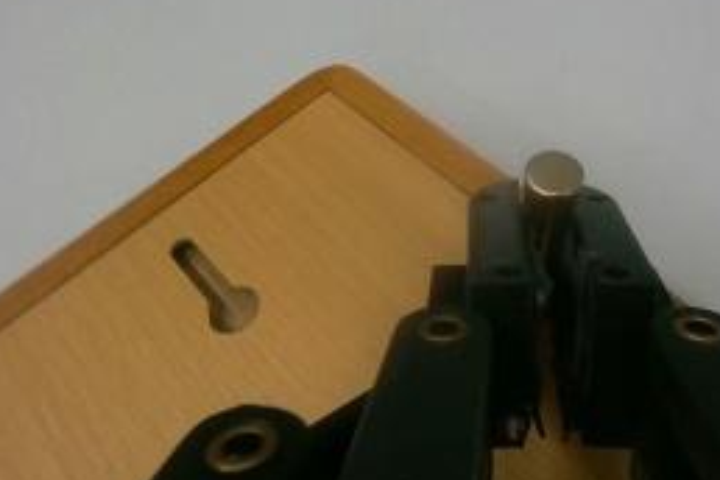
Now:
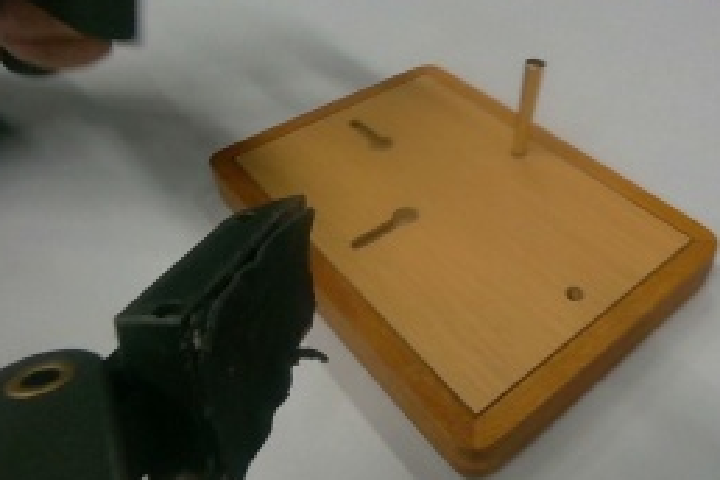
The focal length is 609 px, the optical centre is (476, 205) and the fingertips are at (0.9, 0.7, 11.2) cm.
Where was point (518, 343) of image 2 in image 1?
out of view
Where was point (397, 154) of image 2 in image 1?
[262, 333]
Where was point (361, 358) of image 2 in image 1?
out of view
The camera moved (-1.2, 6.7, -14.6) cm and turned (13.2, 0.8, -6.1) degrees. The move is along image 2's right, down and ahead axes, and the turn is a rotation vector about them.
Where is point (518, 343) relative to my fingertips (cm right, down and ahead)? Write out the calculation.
Match in image 1: out of view, so can't triangulate
Depth ≈ 18.4 cm
Right of the camera = (x - centre x) * depth / focal length = (518 - 476) * 18.4 / 609 = 1.3 cm
Down from the camera = (y - centre y) * depth / focal length = (343 - 205) * 18.4 / 609 = 4.2 cm
From the fingertips = (right, down, depth) - fingertips = (1.3, 4.2, 18.4) - (0.9, 0.7, 11.2) = (0.4, 3.5, 7.2) cm
Would closing now pinch that exact spot? no
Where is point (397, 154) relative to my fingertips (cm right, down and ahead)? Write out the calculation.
Match in image 1: (262, 333)
Lens distortion: small
Corrected for the turn = (262, 333) rotated by (-13.2, -0.8, 6.1) degrees = (214, 464)
Disparity in y = 464 - 154 = 310 px
Pixels from centre = 464 - 205 = 259 px
Depth = (focal length * move down - pixels from centre * move ahead) / disparity = (609 * 6.7 - 259 * (-14.6)) / 310 = (4080.3 - (-3781.4)) / 310 = 7861.7 / 310 = 25.4 cm
Right of the camera = (x - centre x) * depth / focal length = (397 - 476) * 25.4 / 609 = -3.3 cm
Down from the camera = (y - centre y) * depth / focal length = (154 - 205) * 25.4 / 609 = -2.1 cm
From the fingertips = (right, down, depth) - fingertips = (-3.3, -2.1, 25.4) - (0.9, 0.7, 11.2) = (-4.2, -2.8, 14.2) cm
Would closing now pinch that exact spot? no
